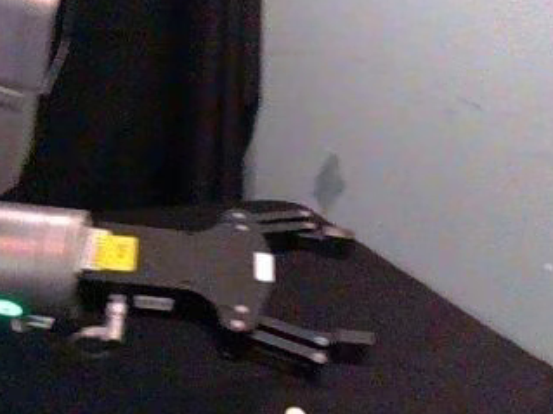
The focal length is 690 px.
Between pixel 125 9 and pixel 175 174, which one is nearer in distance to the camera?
pixel 125 9

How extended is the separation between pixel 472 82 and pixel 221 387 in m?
0.343

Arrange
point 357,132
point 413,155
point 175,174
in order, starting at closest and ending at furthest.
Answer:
point 413,155 → point 357,132 → point 175,174

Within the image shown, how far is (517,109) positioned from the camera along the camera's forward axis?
1.850 ft

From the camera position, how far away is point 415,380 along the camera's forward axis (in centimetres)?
50.8

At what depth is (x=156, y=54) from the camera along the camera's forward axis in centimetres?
94.1

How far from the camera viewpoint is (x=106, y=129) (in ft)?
3.082

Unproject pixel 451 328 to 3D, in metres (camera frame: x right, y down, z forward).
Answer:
(0.152, 0.106, 0.589)

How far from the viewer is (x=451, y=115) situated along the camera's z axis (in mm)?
633

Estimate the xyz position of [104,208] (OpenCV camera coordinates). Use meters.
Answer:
(-0.245, 0.003, 0.974)

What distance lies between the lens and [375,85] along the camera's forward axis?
2.403 feet

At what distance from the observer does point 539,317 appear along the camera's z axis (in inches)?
22.03

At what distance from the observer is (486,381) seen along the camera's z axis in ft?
1.680

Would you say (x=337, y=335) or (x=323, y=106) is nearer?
(x=337, y=335)

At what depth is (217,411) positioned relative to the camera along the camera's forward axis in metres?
0.450

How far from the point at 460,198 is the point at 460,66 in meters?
0.118

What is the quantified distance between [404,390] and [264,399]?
105 mm

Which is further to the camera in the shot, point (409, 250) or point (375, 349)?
point (409, 250)

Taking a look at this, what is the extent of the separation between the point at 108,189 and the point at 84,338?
2.173 feet

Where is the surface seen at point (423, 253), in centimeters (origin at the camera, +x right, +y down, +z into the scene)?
(14.8, 4.8, 68.5)

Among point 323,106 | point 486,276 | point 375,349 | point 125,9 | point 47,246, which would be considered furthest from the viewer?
point 125,9

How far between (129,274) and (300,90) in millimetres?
572
